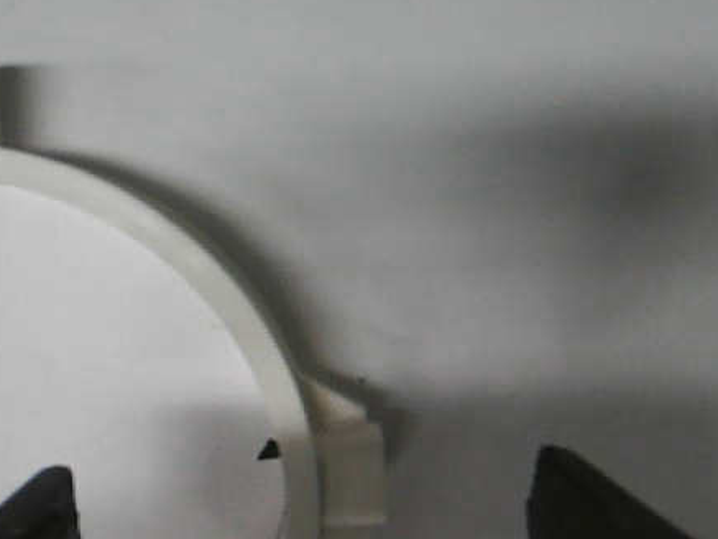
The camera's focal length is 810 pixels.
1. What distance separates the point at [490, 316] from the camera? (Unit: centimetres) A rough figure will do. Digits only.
16
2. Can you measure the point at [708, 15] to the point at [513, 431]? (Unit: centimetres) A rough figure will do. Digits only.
9
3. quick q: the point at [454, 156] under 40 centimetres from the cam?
yes
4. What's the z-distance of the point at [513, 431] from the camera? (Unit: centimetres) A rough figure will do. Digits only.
16
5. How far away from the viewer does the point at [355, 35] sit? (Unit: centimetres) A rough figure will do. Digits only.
16
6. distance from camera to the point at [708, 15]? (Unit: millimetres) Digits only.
162
